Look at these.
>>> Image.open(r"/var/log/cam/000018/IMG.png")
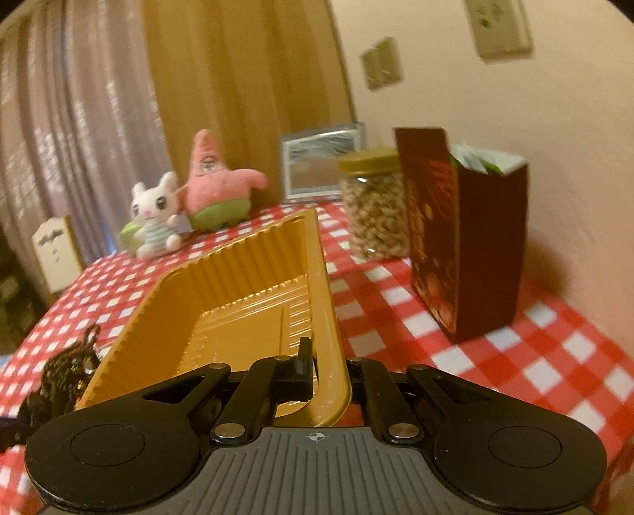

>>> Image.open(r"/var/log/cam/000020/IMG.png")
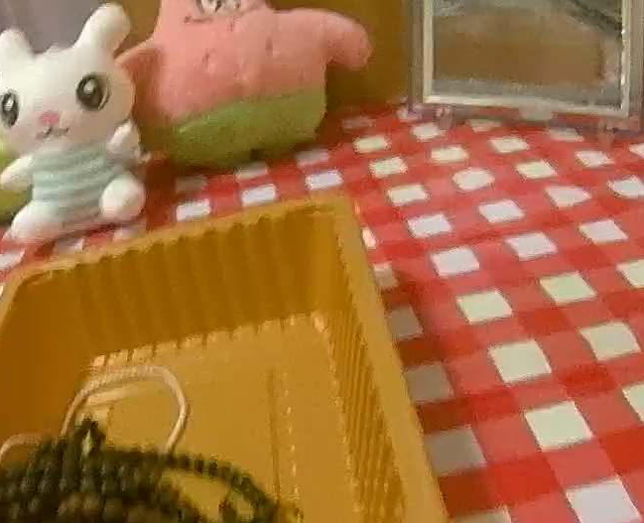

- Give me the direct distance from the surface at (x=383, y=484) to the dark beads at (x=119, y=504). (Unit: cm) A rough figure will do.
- approximately 10 centimeters
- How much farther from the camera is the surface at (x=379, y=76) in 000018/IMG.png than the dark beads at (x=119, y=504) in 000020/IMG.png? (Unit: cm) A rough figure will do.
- 23 centimeters
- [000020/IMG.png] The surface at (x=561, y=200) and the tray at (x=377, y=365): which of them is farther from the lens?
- the surface at (x=561, y=200)
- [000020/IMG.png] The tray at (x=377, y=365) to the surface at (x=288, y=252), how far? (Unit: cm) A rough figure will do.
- approximately 15 centimeters
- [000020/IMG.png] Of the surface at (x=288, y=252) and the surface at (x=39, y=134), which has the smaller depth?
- the surface at (x=288, y=252)
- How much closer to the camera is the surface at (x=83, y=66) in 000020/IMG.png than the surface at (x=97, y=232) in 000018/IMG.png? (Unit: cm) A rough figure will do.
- 85 centimeters
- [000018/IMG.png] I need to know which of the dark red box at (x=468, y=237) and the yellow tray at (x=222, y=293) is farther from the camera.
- the yellow tray
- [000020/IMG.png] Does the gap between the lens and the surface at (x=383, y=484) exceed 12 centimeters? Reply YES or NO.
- YES
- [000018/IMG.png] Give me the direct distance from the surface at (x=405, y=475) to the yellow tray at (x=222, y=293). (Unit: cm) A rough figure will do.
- approximately 30 centimeters
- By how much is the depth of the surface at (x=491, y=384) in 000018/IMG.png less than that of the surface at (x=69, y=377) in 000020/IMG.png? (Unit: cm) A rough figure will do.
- 24 centimeters
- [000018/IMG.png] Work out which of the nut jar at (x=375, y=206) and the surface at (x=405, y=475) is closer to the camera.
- the surface at (x=405, y=475)
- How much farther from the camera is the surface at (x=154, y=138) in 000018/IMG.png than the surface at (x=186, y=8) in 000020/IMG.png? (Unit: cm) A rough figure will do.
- 71 centimeters
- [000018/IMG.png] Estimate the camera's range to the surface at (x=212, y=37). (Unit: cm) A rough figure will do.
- approximately 54 centimeters
